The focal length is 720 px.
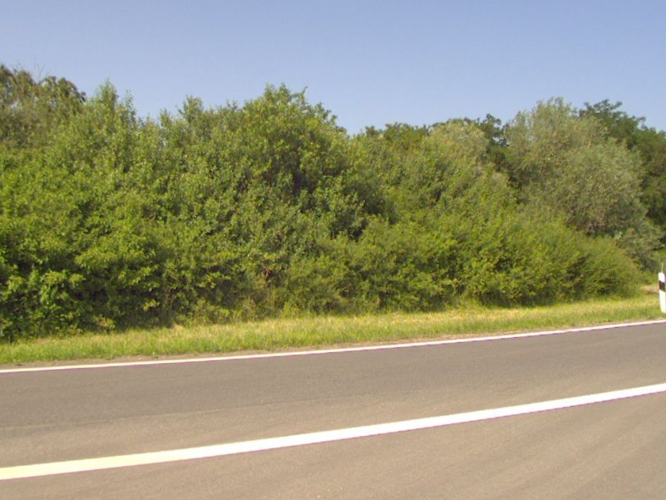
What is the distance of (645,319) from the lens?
58.6ft

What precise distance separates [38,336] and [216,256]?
15.4 ft

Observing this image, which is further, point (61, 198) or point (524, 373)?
point (61, 198)

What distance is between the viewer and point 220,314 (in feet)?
55.3

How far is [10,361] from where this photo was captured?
9.95m

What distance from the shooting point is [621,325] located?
16258mm

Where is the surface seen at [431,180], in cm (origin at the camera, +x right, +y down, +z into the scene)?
(359, -251, 2774)

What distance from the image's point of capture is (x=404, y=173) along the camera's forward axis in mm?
27235

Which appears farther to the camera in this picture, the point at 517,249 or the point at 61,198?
the point at 517,249

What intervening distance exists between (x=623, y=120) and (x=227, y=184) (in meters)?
49.5

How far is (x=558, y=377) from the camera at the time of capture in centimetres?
926

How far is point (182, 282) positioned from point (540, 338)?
304 inches

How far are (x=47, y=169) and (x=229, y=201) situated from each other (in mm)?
4841

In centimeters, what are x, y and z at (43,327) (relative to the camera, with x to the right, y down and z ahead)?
(-567, 146, 1344)

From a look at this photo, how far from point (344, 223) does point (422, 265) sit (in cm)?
260

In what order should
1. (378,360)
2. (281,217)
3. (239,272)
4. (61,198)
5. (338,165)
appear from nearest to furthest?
1. (378,360)
2. (61,198)
3. (239,272)
4. (281,217)
5. (338,165)

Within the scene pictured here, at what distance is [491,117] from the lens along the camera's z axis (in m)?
62.2

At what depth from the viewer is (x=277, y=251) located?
64.5ft

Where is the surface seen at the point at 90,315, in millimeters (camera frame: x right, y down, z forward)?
(-4927, 1285, 14120)

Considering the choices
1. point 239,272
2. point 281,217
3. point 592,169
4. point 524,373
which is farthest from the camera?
point 592,169

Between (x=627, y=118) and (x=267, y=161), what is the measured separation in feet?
154

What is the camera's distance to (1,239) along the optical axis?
44.0 feet

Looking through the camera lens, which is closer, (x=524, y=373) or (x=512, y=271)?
(x=524, y=373)
